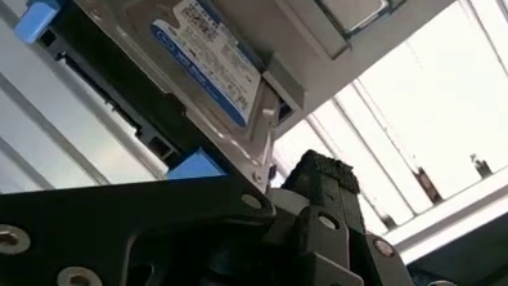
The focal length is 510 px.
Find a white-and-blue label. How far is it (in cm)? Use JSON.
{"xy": [202, 44], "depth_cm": 25.0}
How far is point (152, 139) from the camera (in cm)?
20.0
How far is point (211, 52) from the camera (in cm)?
25.5
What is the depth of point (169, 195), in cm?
10.4
